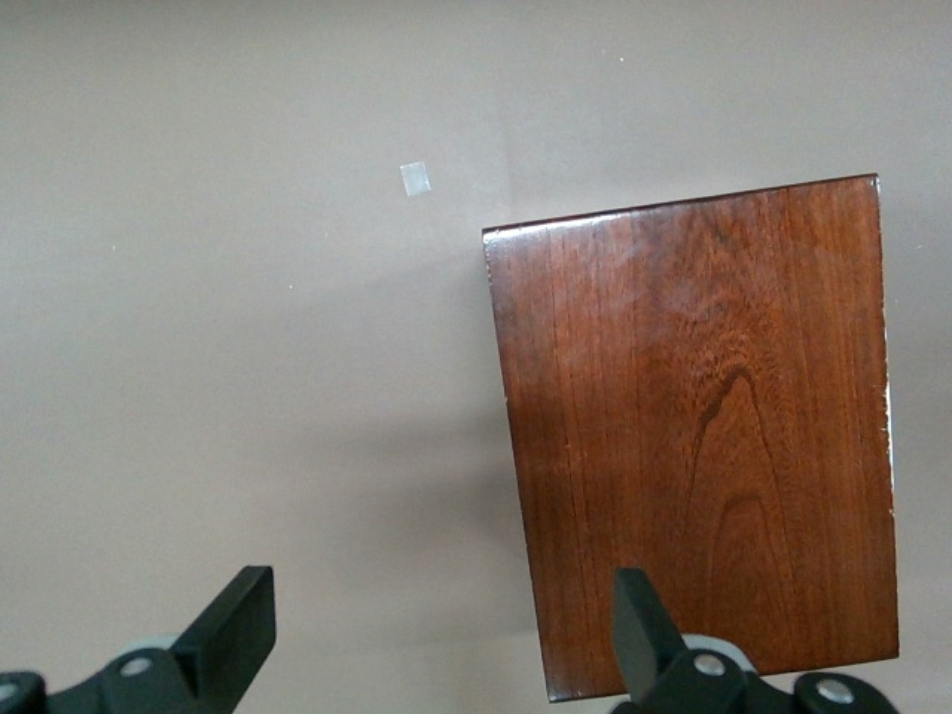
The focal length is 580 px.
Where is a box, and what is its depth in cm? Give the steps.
Pixel: (699, 432)
Edges: (516, 468), (887, 415)
Apparent size = √((887 − 516)² + (468 − 415)²) = 375 px
Actual size ≈ 25.3 cm
Distance = focal length × actual size / apparent size = 580 × 25.3 / 375 = 39.1 cm
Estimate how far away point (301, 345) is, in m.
0.589
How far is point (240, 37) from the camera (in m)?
0.546
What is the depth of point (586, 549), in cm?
39.9
